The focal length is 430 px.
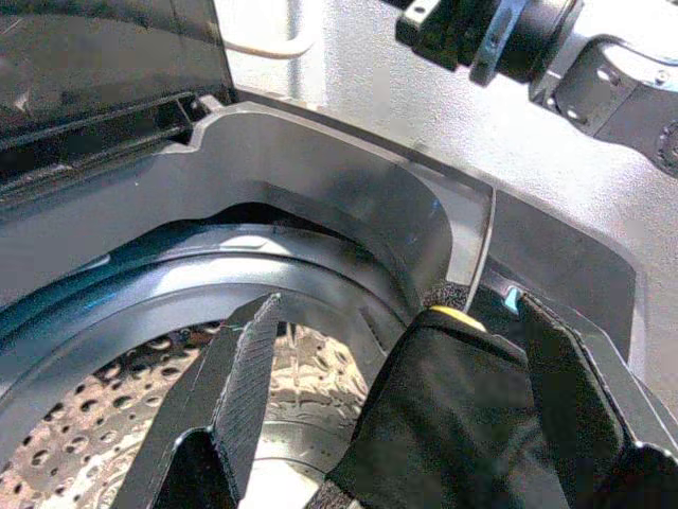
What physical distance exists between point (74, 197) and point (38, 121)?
56mm

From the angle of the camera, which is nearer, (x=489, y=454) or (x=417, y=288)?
(x=489, y=454)

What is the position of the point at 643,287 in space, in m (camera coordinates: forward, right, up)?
(0.266, 0.187, -0.022)

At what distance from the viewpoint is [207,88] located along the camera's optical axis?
38.1 cm

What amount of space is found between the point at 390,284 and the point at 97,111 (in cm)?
27.1

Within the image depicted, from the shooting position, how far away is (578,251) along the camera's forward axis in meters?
0.28

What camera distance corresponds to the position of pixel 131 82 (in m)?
0.34

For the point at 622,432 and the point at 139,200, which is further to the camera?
the point at 139,200

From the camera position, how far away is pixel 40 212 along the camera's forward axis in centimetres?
29.2

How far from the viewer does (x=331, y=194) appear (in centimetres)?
36.6

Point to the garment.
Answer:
[457,424]

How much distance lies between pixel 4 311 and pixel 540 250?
39.4cm

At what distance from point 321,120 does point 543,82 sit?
0.19 m

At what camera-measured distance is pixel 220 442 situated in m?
0.07

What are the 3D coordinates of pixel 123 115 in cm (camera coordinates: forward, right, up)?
(33.1, -16.9, 10.6)

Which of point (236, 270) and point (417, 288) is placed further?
point (236, 270)

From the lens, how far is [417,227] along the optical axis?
12.16 inches

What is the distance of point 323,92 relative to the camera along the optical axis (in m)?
0.76
